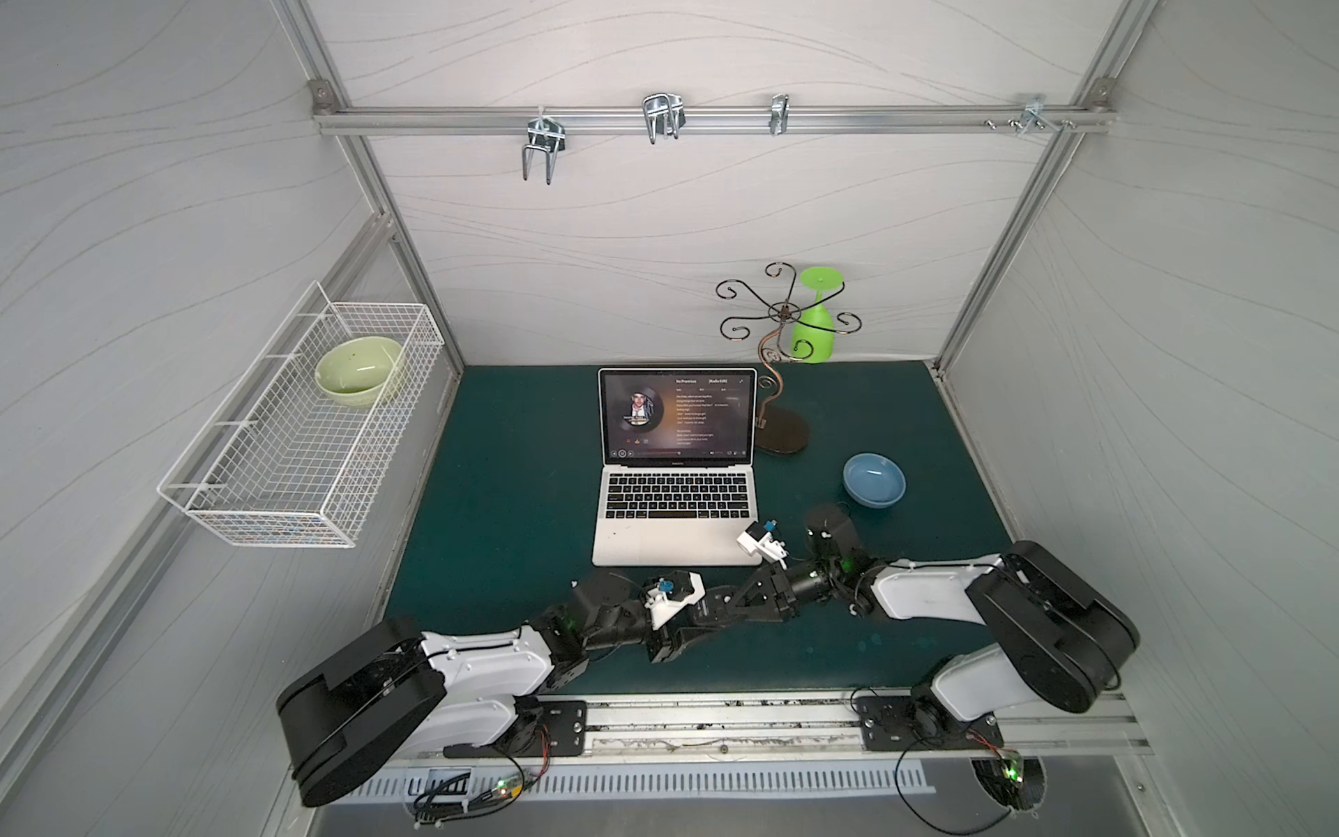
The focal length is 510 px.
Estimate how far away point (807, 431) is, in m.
1.099
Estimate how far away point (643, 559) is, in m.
0.921
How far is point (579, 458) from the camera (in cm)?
105.1
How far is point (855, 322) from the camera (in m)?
0.837
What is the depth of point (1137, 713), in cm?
76.6
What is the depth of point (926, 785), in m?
0.712
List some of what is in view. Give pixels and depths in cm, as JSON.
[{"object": "green bowl", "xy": [352, 371], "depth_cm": 74.6}, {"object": "metal hook", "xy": [1035, 102], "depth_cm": 78.0}, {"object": "small metal hook", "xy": [778, 121], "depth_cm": 79.6}, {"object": "aluminium top rail", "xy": [327, 118], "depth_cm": 78.0}, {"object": "white wire basket", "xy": [300, 448], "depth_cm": 69.6}, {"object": "green plastic goblet", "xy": [813, 336], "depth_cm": 96.9}]
